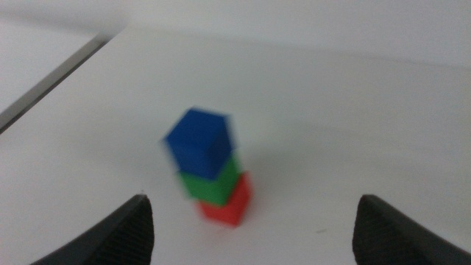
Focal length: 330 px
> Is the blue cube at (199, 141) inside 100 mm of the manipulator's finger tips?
No
